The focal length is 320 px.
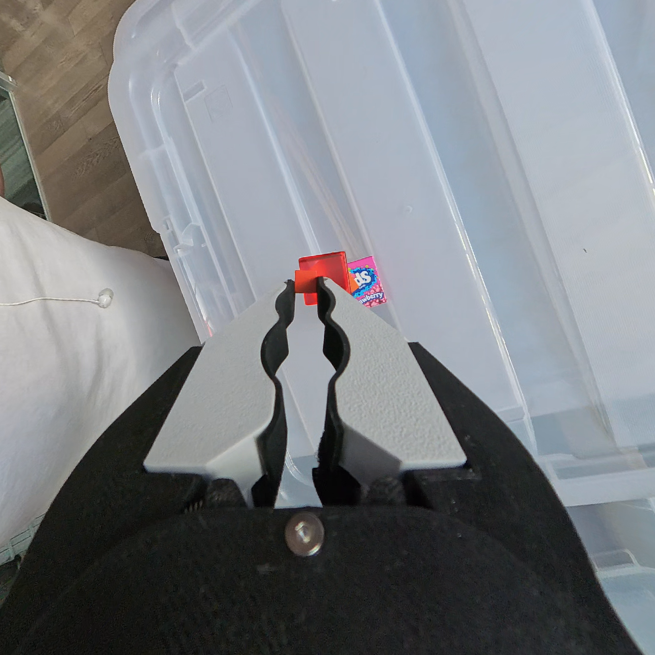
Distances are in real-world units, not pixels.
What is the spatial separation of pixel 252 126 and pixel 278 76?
0.037 metres

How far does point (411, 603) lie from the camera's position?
0.151 feet

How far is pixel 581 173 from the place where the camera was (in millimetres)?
181

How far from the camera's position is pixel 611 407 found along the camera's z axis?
20.4 centimetres

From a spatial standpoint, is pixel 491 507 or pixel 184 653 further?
pixel 491 507

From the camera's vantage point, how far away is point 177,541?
0.164 feet

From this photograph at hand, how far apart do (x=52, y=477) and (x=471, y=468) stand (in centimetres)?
36.2

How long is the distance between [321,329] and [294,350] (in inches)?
1.09

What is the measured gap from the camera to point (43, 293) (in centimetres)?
27.9

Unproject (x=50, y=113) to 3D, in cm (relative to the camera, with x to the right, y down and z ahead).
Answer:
(-174.5, -135.0, 184.5)

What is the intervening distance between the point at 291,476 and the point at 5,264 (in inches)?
11.93

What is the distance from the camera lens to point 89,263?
328 mm

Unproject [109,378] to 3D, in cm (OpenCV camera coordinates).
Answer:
(-22.5, 5.1, 32.1)

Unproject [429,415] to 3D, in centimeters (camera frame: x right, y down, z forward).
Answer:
(2.3, 2.0, 7.7)

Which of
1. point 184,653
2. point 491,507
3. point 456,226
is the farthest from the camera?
point 456,226

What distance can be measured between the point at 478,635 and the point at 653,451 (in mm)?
233

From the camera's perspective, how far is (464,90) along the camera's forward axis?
0.187m

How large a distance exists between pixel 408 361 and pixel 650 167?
0.193 m

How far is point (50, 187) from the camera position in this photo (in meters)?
1.868

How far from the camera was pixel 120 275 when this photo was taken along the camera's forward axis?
0.353 meters

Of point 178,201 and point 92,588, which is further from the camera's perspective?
point 178,201

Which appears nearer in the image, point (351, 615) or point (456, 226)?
point (351, 615)

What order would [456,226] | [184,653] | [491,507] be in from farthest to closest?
[456,226], [491,507], [184,653]
